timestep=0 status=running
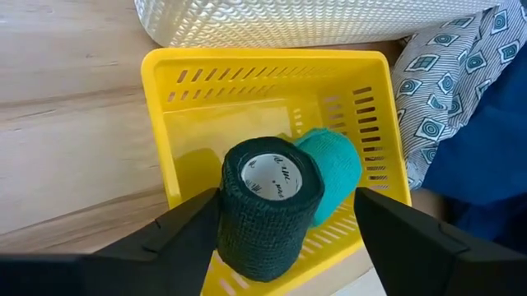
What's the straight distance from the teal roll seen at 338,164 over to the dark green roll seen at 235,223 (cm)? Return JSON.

{"result_cm": 7.4}

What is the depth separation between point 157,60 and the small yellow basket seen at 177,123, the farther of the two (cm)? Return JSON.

{"result_cm": 5.6}

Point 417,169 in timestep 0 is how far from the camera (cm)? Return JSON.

{"result_cm": 21.8}

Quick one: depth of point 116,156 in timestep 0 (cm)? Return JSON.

{"result_cm": 13.9}

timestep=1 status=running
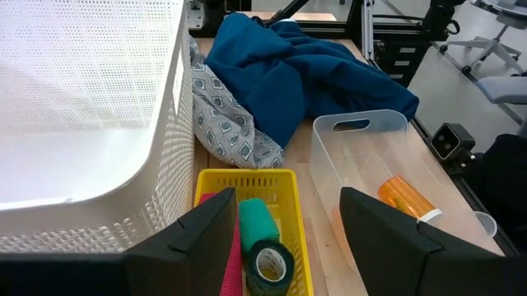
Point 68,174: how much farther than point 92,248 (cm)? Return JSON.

{"result_cm": 22.2}

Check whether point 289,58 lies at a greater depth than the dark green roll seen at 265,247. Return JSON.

{"result": true}

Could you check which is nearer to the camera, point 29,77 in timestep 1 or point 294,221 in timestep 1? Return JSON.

{"result": "point 294,221 in timestep 1"}

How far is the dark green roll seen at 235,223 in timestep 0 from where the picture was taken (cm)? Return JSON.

{"result_cm": 10.0}

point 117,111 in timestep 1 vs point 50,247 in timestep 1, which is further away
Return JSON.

{"result": "point 117,111 in timestep 1"}

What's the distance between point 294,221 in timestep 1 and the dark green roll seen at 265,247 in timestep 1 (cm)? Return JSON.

{"result_cm": 4.7}

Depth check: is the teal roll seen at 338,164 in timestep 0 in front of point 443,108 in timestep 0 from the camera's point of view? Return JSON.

{"result": true}

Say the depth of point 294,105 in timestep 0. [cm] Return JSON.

{"result_cm": 19.6}

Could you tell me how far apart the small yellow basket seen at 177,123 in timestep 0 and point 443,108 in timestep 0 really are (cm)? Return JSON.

{"result_cm": 18.3}

